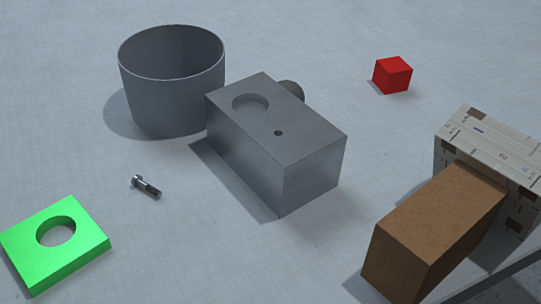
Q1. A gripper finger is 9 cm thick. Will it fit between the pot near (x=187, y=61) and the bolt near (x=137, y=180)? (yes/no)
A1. No.

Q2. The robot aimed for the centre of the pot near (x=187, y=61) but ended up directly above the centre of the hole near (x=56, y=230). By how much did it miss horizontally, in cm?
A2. 20 cm.

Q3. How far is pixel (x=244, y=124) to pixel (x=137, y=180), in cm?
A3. 11 cm.

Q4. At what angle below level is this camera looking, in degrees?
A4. 43 deg.

